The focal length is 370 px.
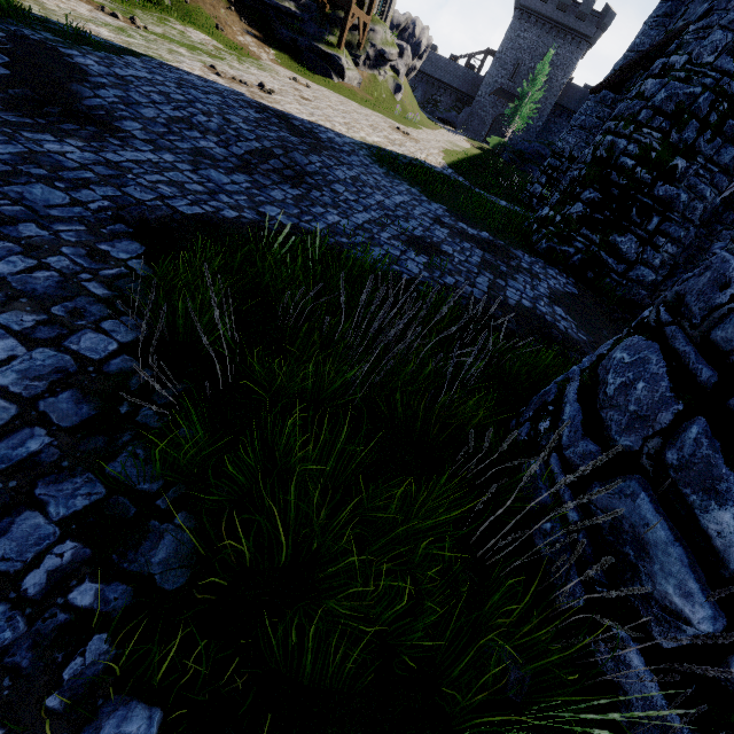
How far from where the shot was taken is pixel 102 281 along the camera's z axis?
3225mm

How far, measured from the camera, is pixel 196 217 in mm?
4691

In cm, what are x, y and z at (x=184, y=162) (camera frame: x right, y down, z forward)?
(-295, -331, 593)

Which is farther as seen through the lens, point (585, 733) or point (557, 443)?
point (557, 443)

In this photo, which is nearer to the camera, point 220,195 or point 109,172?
point 109,172

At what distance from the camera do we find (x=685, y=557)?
80.7 inches

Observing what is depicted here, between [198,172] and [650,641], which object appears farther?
[198,172]

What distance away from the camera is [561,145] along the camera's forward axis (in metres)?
17.4

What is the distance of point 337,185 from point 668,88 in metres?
8.51

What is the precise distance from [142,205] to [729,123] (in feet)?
41.4

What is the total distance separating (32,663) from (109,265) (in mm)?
3087

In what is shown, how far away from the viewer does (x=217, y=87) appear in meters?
9.46

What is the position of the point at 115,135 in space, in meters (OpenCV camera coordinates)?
(-3.87, -3.55, 5.64)

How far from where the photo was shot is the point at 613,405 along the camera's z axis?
279 centimetres

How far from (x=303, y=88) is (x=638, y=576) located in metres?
20.1

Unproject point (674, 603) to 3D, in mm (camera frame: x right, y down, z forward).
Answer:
(1696, 1304, 2021)

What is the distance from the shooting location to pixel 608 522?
8.14 feet

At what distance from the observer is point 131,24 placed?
1167 centimetres

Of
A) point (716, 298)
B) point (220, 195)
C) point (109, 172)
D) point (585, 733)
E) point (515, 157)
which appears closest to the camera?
point (585, 733)

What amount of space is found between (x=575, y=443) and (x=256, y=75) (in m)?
17.0

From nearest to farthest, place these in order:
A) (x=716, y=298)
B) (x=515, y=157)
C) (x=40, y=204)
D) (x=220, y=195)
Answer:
1. (x=716, y=298)
2. (x=40, y=204)
3. (x=220, y=195)
4. (x=515, y=157)

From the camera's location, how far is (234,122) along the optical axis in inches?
316

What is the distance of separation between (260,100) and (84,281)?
10141 millimetres
